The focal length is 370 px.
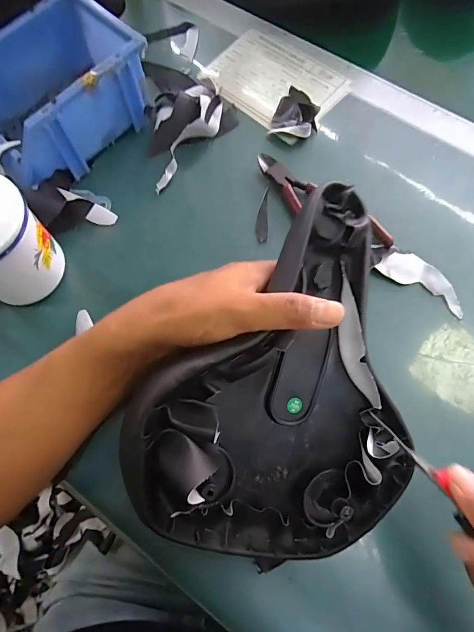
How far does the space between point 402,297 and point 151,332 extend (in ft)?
0.847

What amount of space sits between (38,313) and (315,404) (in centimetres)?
28.7

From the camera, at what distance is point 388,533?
0.957 feet

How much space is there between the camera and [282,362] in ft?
0.756

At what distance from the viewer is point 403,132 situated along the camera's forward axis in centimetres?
43.5

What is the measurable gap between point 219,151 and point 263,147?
0.048 m

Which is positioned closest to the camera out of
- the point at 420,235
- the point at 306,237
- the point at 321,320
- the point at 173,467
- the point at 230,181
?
the point at 173,467

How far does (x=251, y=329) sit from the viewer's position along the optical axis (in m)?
0.206

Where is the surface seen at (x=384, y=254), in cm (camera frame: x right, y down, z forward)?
(14.3, -5.7, 37.2)

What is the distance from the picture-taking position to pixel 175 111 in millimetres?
426

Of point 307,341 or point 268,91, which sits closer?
point 307,341

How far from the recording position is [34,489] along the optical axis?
9.38 inches

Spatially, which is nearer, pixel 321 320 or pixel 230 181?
pixel 321 320

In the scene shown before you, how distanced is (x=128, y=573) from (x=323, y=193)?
1.397ft

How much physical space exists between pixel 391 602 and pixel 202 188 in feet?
1.368

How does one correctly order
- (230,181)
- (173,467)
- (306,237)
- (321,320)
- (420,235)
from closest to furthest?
(173,467) → (321,320) → (306,237) → (420,235) → (230,181)

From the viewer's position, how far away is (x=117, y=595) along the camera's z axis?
1.209ft

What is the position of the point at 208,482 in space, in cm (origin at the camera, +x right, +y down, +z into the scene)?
(-1.6, 9.3, 19.7)

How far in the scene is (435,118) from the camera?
43.5 cm

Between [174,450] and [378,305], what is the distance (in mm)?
257

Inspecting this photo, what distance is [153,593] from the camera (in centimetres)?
37.1

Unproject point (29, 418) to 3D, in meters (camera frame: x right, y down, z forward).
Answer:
(-0.124, 0.062, 0.215)
